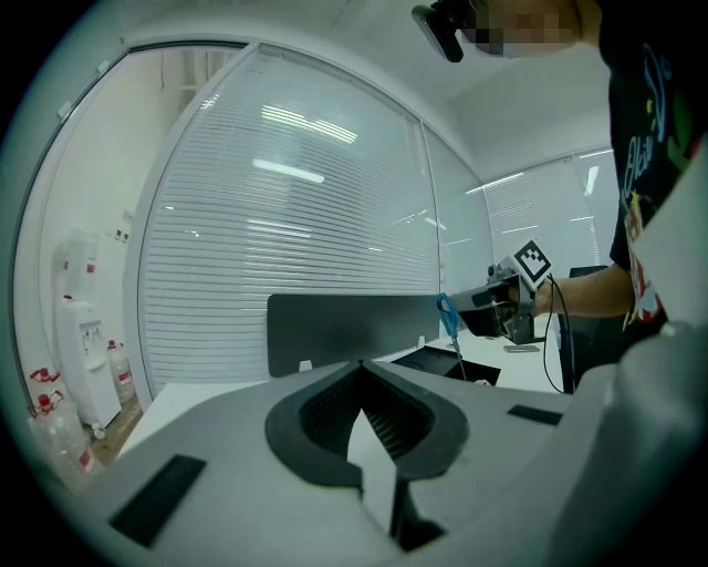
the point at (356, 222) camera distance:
621 mm
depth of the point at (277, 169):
462 mm
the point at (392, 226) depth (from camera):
723 mm
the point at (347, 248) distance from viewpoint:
593 mm
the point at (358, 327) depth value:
559 mm
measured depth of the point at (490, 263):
1516 mm
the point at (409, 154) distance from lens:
862 mm
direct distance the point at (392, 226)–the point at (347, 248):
264 mm
